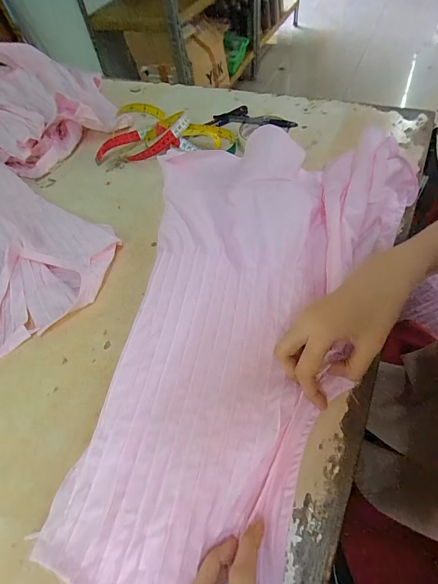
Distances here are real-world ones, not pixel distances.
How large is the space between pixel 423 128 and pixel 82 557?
0.67 metres

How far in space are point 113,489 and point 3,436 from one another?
0.482ft

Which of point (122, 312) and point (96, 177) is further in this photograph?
point (96, 177)

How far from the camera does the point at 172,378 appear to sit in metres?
0.29

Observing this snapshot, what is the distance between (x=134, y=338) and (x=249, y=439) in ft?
0.49

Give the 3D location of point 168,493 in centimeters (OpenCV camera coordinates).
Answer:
(-3.9, 15.6, 23.6)

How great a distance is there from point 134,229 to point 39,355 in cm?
20.3

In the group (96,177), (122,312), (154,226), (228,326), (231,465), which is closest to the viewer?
(231,465)

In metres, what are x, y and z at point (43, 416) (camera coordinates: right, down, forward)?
(-0.178, 0.126, 0.309)

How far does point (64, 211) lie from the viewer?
46.8 centimetres

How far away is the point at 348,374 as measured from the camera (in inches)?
10.46

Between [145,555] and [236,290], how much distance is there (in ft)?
0.79

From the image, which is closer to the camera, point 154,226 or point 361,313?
point 361,313

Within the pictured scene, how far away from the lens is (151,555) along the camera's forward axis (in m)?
0.21

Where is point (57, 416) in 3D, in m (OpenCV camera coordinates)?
(-0.163, 0.126, 0.307)

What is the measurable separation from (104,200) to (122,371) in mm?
305

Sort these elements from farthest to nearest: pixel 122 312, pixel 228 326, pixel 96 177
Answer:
pixel 96 177 > pixel 122 312 > pixel 228 326

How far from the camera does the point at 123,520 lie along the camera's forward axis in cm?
22.7

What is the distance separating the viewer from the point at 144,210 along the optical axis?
0.46 m

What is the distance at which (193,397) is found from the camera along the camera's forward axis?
278 millimetres

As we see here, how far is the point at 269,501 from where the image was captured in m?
0.24

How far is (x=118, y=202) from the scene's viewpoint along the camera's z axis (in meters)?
0.48

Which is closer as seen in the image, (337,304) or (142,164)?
(337,304)
